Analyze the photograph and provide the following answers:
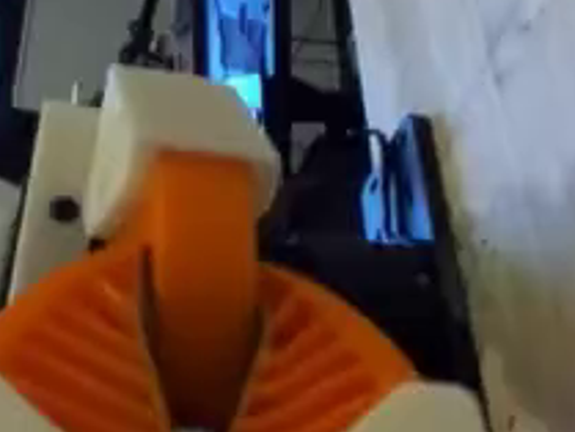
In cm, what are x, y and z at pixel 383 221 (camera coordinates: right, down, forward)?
(4.8, 0.3, 52.1)

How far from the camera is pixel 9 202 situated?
285 millimetres

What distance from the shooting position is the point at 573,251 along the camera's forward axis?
1.226 feet

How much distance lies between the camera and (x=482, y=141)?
0.45m

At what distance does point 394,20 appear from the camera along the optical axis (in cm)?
58.3

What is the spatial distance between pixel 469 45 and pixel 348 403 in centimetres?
35.0

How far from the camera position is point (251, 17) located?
2.758 feet

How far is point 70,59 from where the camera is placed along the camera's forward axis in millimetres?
3150

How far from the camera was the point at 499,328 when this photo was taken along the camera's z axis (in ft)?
1.37

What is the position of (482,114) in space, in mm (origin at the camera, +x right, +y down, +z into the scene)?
(85, -45, 458)

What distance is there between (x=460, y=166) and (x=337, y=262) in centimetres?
7.7

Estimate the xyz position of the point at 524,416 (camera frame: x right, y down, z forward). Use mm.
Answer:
(88, 76, 390)

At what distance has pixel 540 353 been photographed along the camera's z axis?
1.263 feet

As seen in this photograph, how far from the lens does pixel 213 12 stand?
3.201ft
